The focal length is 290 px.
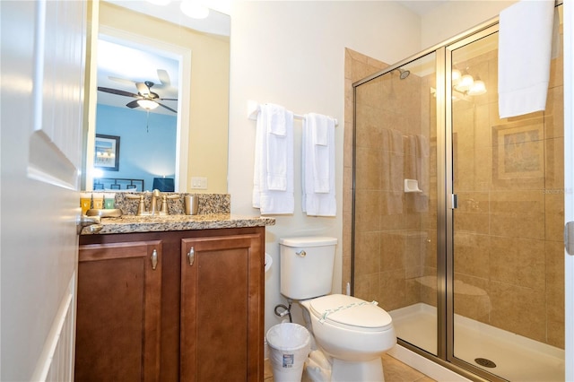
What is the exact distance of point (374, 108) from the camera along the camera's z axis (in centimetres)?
230

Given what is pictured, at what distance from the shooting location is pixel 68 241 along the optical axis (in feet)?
1.61

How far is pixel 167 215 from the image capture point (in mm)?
1516

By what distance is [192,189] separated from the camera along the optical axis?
5.43 feet

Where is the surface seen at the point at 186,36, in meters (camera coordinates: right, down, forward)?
(-0.58, -0.90, 1.67)

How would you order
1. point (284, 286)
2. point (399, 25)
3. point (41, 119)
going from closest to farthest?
point (41, 119) → point (284, 286) → point (399, 25)

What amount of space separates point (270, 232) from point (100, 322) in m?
1.07

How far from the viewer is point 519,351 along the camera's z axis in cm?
186

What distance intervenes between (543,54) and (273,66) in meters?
1.45

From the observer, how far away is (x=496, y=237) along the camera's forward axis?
2021 millimetres

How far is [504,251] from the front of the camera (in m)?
1.98

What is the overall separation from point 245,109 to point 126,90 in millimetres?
665

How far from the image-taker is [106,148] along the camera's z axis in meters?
1.44

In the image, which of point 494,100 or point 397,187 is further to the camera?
point 397,187

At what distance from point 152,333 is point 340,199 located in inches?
60.6

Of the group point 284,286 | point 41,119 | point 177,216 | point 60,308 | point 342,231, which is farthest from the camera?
point 342,231

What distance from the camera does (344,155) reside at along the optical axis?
2254mm

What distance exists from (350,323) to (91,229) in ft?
3.77

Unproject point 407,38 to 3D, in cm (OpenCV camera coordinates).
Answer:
(115, -146, 273)

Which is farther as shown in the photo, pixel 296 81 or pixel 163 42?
pixel 296 81

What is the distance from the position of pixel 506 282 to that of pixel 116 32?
2.84 m

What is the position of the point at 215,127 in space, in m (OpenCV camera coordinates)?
(-0.43, -0.38, 1.73)

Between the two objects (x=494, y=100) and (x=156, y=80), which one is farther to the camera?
(x=494, y=100)
